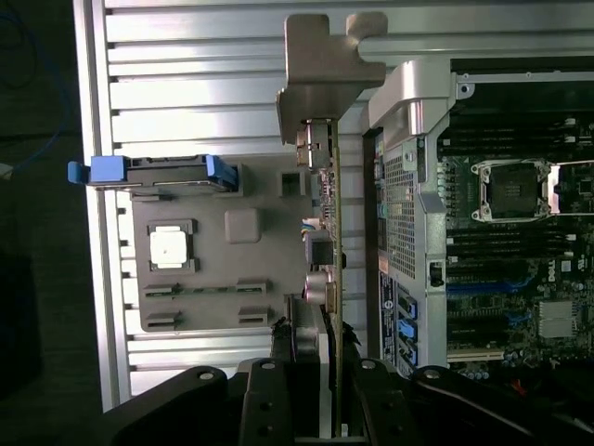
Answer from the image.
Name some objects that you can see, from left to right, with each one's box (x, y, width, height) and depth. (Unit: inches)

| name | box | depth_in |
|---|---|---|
| blue cable | [0, 13, 71, 163] | 49.4 |
| open computer chassis | [364, 59, 230, 337] | 17.0 |

